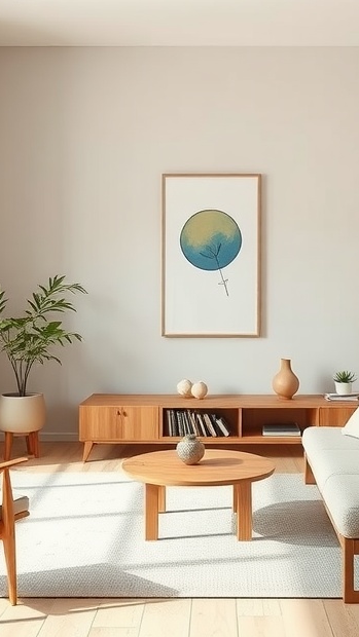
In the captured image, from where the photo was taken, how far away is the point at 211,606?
3.28 meters

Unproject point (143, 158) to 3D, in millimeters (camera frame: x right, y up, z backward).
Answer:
(-270, 1198, -6487)

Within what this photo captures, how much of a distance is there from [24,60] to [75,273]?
1653 millimetres

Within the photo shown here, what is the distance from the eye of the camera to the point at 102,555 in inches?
153

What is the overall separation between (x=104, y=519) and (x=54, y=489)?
2.49ft

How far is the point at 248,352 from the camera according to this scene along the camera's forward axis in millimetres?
6484

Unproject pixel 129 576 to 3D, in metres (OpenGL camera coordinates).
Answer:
(-0.21, -1.07, -3.60)

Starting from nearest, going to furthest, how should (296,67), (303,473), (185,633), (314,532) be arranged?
(185,633) → (314,532) → (303,473) → (296,67)

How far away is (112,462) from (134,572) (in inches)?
89.5

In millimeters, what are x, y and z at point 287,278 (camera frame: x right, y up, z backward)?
(805, 296, -6457)

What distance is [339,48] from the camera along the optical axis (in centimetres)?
641

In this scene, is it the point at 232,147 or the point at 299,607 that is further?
the point at 232,147

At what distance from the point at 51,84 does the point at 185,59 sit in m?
1.02

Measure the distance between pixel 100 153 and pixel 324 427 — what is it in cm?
274

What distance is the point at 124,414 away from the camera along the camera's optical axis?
5.95m

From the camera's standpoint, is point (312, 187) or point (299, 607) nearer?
point (299, 607)

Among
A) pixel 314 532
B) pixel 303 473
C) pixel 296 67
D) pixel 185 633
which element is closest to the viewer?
pixel 185 633

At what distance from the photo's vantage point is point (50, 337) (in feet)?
20.6

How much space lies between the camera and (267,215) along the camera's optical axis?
6446mm

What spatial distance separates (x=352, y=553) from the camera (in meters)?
3.26

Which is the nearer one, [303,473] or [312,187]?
[303,473]

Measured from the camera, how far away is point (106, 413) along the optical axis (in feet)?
19.5
